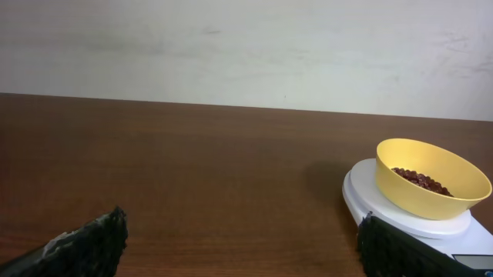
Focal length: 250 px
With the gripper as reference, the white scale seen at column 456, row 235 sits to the right.
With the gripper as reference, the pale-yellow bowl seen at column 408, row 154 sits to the right.
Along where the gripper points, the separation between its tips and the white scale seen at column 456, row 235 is 134 millimetres.
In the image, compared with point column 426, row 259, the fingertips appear higher.
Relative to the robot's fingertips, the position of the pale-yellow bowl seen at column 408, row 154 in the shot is higher.
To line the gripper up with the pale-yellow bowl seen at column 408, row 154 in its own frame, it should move 230 millimetres right and 103 millimetres down.
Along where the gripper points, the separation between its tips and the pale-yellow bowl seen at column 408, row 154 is 237 millimetres.
